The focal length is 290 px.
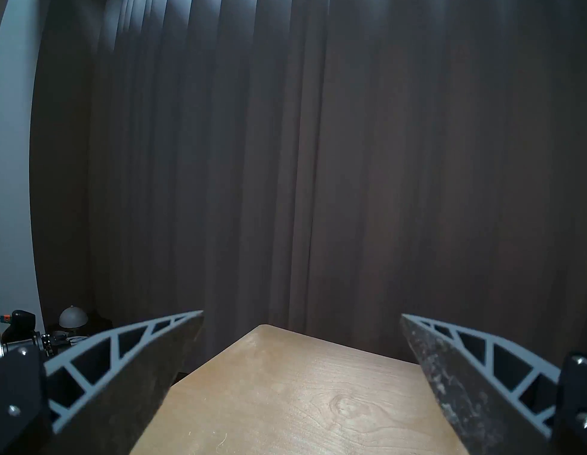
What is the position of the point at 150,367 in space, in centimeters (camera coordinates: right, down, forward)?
(-4.1, 3.9, 7.8)

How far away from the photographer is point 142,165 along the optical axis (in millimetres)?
1689

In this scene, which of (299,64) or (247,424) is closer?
(247,424)

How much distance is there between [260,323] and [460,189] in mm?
1043

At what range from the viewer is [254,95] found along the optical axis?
127.3cm

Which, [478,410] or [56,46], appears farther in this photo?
[56,46]

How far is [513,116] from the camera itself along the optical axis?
86.0 cm

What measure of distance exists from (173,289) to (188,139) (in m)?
0.840

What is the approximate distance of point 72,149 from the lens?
189.7 centimetres

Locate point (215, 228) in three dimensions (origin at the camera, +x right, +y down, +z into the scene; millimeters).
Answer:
(-383, 4, 1424)

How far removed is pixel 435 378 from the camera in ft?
0.278

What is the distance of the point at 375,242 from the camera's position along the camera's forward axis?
1.094 meters

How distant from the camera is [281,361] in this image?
0.556 m

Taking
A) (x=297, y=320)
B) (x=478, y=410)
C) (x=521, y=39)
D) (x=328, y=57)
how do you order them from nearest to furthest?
1. (x=478, y=410)
2. (x=521, y=39)
3. (x=328, y=57)
4. (x=297, y=320)

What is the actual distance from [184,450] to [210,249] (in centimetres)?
114.9

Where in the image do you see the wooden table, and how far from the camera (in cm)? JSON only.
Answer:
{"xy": [297, 438], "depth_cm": 37.4}

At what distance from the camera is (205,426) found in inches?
15.18

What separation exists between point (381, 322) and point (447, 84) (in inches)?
35.99
